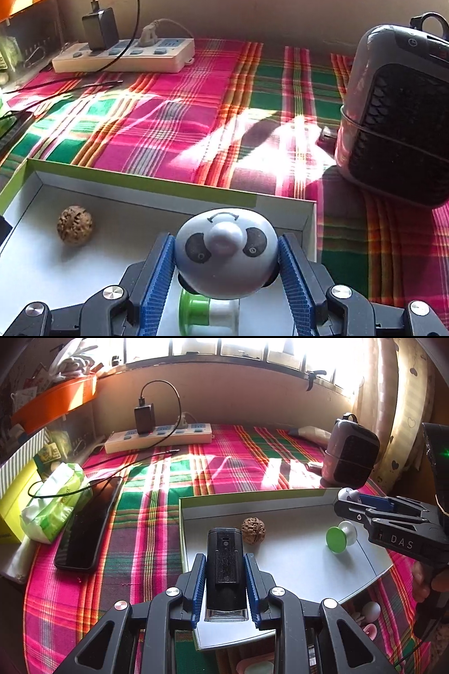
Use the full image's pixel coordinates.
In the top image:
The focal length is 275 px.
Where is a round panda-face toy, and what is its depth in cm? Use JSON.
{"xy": [225, 258], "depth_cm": 10.4}
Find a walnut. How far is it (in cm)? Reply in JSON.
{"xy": [75, 224], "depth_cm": 17.0}
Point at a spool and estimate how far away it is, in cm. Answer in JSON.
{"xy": [208, 318], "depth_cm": 12.8}
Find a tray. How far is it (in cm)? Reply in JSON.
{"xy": [154, 189], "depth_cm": 18.4}
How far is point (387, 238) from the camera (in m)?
0.176
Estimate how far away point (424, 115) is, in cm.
13.7
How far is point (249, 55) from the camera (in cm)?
39.0
